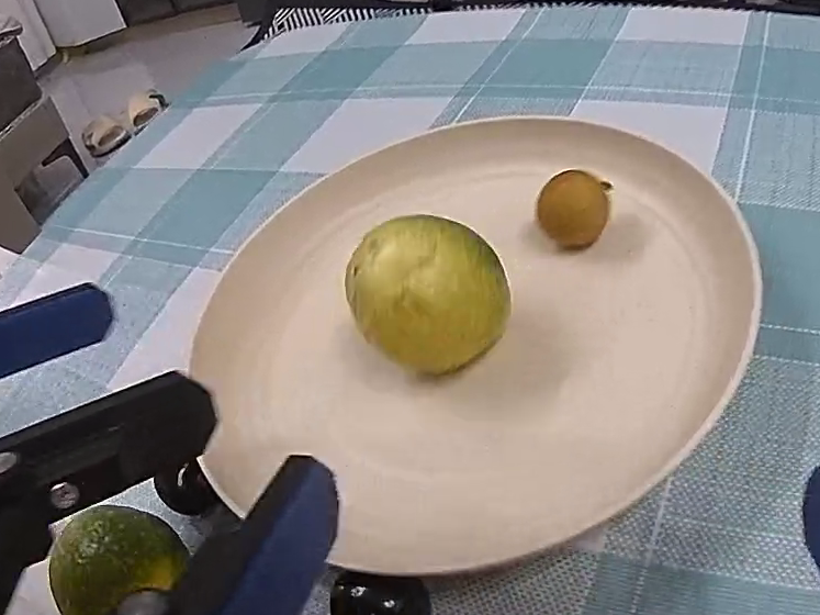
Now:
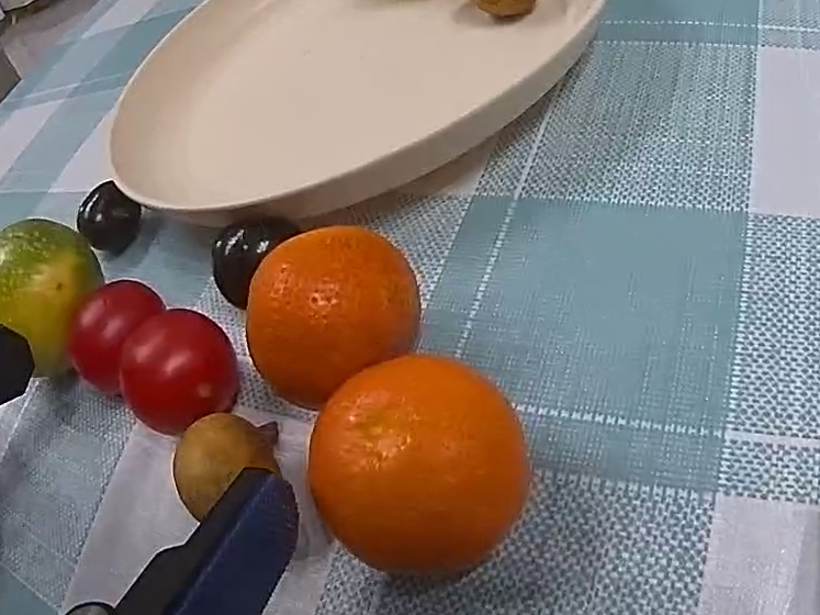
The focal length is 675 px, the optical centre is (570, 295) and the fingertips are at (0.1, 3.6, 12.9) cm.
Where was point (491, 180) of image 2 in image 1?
[620, 536]
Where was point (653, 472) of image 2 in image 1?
out of view
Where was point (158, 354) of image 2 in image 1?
out of view
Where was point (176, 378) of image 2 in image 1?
out of view
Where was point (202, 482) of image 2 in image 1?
out of view
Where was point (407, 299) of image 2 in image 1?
out of view
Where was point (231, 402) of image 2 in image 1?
out of view
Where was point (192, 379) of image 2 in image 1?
out of view
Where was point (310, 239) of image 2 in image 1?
out of view
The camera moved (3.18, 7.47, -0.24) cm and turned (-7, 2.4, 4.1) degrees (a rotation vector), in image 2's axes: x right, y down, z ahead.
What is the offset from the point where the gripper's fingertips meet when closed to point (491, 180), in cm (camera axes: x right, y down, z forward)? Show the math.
In image 1: (620, 536)
Lens distortion: small
With the camera's turn undone = (620, 536) rotated by (7, -2.4, -4.1) degrees = (604, 443)
Disparity in y = 443 - 180 = 263 px
Pixels from centre = 443 - 295 = 148 px
Depth = (focal length * move down - pixels from centre * move ahead) / disparity = (675 * 7.47 - 148 * (-0.24)) / 263 = (5042.25 - (-35.52)) / 263 = 5077.77 / 263 = 19.3 cm
Right of the camera = (x - centre x) * depth / focal length = (491 - 570) * 19.3 / 675 = -2.3 cm
Down from the camera = (y - centre y) * depth / focal length = (180 - 295) * 19.3 / 675 = -3.3 cm
Offset = (right, down, depth) - fingertips = (-2.3, -3.3, 19.3) - (0.1, 3.6, 12.9) = (-2.4, -6.9, 6.4) cm
Between the fingers? no
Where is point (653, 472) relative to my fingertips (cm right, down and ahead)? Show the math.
In image 1: out of view, so can't triangulate
Estimated depth ~ 12.8 cm
Right of the camera = (x - centre x) * depth / focal length = (653 - 570) * 12.8 / 675 = 1.6 cm
Down from the camera = (y - centre y) * depth / focal length = (472 - 295) * 12.8 / 675 = 3.4 cm
Offset = (right, down, depth) - fingertips = (1.6, 3.4, 12.8) - (0.1, 3.6, 12.9) = (1.5, -0.2, -0.1) cm
Between the fingers? yes
